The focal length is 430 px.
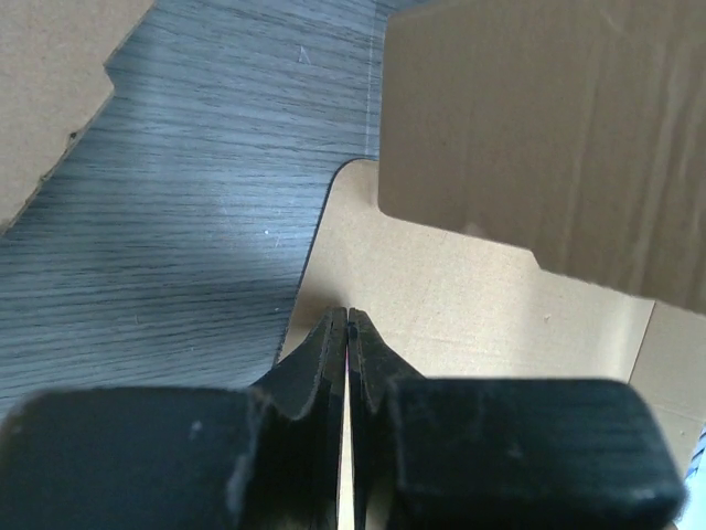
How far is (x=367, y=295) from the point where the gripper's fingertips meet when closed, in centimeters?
1.5

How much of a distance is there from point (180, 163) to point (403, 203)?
0.06 metres

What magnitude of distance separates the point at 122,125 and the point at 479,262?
0.14 metres

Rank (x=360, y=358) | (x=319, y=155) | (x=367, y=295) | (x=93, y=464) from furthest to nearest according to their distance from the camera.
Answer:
1. (x=367, y=295)
2. (x=319, y=155)
3. (x=360, y=358)
4. (x=93, y=464)

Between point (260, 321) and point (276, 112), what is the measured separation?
6.3 cm

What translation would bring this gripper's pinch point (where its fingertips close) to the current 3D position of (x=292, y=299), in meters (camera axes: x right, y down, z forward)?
(-0.017, -0.008, -0.007)

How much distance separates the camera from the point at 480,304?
0.646ft

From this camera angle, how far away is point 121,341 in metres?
0.11

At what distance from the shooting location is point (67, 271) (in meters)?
0.10

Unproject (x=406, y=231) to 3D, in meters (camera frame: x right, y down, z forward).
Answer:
(0.019, -0.013, 0.160)

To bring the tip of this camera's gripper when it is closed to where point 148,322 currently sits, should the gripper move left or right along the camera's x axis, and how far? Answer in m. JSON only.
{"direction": "left", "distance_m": 0.052}

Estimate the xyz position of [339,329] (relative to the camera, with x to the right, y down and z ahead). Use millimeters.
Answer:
(-4, 18, 126)

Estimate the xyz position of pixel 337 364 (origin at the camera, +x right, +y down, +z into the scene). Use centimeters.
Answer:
(-0.4, 2.3, 10.1)

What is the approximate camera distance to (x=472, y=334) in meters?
0.20

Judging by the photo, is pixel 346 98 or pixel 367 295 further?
pixel 367 295

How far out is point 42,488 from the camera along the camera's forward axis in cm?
2.9

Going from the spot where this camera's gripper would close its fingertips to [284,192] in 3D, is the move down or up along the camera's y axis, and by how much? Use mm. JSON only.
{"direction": "up", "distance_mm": 41}

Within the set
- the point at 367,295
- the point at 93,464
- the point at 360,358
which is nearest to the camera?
the point at 93,464

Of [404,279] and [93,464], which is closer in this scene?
[93,464]

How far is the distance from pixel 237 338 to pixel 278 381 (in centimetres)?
5.4

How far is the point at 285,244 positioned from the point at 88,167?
5.6 cm

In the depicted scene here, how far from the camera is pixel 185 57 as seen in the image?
0.11 m

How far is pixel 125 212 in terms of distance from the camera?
107 mm

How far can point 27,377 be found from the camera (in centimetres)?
10.3

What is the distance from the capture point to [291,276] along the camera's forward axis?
0.14 metres

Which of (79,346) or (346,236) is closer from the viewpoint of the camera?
(79,346)
